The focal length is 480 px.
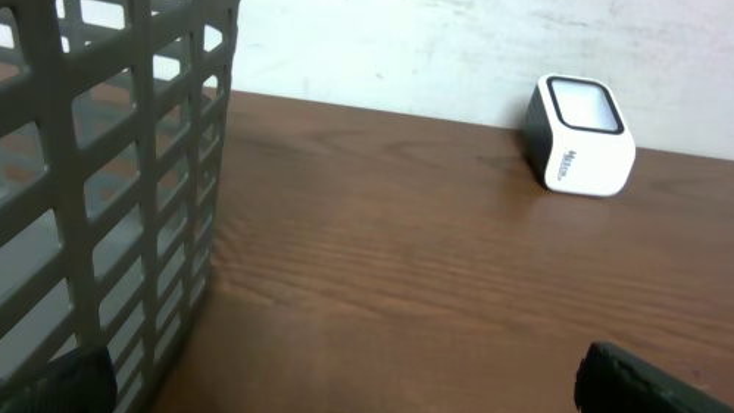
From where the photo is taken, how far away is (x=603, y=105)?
0.52m

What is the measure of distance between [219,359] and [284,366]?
3.9 centimetres

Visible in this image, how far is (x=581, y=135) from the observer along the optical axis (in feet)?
1.57

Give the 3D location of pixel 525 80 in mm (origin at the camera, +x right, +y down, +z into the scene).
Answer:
(195, -156, 596)

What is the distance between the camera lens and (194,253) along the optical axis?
250 millimetres

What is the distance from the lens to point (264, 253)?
1.184 ft

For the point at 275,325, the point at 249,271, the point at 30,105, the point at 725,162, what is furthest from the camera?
the point at 725,162

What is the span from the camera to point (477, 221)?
0.44m

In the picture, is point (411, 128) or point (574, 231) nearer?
point (574, 231)

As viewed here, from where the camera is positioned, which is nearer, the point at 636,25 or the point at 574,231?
the point at 574,231

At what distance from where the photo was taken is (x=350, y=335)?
1.017 feet

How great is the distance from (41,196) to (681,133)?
72.9cm

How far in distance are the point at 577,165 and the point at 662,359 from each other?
209 mm

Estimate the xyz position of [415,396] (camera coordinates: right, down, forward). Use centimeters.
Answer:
(2.8, 11.1, 28.3)

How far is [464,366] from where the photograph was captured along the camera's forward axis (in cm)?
30.5

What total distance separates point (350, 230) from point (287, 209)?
0.06m

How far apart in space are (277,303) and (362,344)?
2.52 inches

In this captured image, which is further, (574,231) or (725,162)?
(725,162)

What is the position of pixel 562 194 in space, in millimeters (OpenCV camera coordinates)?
(203, -12, 505)

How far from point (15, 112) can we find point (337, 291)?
262 millimetres

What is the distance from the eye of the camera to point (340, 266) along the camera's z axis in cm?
36.2

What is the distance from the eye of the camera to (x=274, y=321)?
1.017 ft

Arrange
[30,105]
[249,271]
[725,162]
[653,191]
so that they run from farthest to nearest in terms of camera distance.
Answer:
[725,162] → [653,191] → [249,271] → [30,105]
